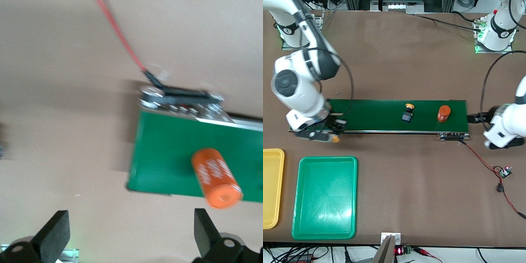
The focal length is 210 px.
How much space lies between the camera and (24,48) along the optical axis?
312mm

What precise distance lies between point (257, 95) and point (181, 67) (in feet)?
0.467

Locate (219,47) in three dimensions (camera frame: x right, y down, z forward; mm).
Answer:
(130, -123, 304)

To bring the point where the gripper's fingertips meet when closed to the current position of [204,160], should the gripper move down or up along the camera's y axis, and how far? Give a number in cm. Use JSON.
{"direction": "up", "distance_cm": 2.1}

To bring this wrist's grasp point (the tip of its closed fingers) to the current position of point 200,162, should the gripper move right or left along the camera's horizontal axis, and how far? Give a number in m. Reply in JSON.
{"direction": "right", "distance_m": 0.100}

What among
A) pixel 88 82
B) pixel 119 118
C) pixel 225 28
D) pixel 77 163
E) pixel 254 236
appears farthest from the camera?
pixel 254 236

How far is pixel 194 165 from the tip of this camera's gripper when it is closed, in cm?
18.3

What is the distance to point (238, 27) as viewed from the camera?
289mm

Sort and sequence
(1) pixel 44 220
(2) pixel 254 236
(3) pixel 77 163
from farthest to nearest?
(2) pixel 254 236 > (1) pixel 44 220 > (3) pixel 77 163

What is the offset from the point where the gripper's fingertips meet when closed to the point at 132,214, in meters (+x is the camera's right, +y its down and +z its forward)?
(0.002, 0.131, 0.335)

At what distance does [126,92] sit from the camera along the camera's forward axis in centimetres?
34.3

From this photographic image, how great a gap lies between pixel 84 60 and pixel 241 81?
9.78 inches

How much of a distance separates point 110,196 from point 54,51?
0.310 metres

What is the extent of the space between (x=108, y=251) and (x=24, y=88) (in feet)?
1.558

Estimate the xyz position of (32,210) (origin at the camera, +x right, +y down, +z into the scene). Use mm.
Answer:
(-222, 179, 492)

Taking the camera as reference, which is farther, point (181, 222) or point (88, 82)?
point (181, 222)

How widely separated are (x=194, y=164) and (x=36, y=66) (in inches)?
11.00

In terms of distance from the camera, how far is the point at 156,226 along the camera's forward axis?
1.718 ft

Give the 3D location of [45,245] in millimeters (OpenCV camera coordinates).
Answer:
(-47, 63, 119)

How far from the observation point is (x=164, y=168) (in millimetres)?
335

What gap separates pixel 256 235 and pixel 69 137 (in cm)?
54.7

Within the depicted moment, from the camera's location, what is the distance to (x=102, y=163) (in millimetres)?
420

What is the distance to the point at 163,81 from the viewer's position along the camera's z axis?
332 millimetres

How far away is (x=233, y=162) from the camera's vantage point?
1.070ft

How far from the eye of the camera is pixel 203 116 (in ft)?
0.960

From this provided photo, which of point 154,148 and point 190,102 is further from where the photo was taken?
point 154,148

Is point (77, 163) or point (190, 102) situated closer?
point (190, 102)
